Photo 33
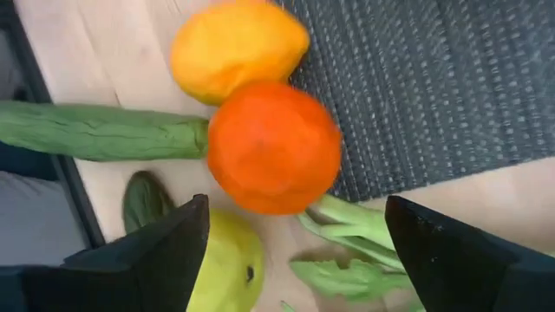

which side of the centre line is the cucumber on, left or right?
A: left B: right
A
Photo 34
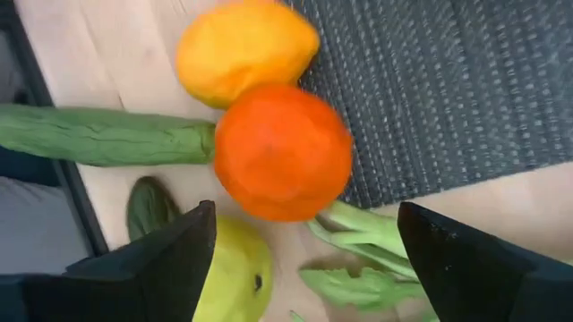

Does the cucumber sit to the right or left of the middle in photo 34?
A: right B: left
B
